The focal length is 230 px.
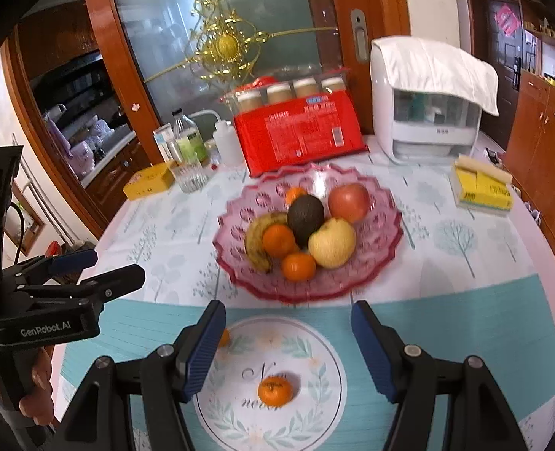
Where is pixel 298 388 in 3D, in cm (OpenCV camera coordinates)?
(2.3, 19.7, 23.1)

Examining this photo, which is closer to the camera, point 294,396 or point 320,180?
point 294,396

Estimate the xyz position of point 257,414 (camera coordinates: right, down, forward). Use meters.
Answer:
(-0.028, 0.229, 0.215)

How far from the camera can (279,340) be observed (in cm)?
28.1

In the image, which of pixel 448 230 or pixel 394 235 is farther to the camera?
pixel 448 230

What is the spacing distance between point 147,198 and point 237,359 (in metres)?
0.573

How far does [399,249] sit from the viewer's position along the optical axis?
33.4 centimetres

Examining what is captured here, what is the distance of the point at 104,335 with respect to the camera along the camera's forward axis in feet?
1.087

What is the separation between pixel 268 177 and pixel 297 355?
30.7 centimetres

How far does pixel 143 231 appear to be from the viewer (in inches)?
20.67

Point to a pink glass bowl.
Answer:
(310, 284)

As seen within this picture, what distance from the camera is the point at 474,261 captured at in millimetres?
279

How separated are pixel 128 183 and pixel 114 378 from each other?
2.546 ft

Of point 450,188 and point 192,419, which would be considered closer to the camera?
point 192,419

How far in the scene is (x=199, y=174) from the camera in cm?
57.8

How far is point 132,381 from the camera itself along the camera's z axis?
0.056 m

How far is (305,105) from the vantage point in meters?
0.468

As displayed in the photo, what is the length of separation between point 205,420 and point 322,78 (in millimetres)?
687
